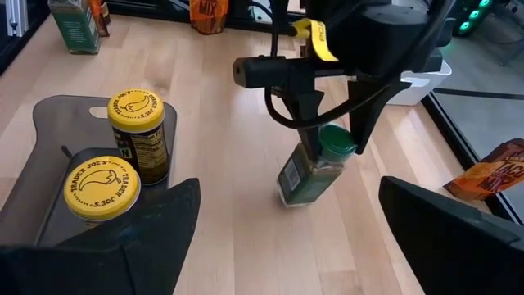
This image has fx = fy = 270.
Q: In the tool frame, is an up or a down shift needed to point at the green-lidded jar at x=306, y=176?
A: down
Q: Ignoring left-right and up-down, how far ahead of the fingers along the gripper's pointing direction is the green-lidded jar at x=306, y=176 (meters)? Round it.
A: 0.14 m
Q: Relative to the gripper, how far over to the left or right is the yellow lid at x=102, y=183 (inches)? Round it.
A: left 5 in
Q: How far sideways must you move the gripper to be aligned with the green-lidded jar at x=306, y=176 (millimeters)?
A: right 35 mm
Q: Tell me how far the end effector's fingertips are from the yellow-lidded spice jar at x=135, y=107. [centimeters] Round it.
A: 19 cm
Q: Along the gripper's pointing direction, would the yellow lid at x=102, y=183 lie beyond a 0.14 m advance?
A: nope
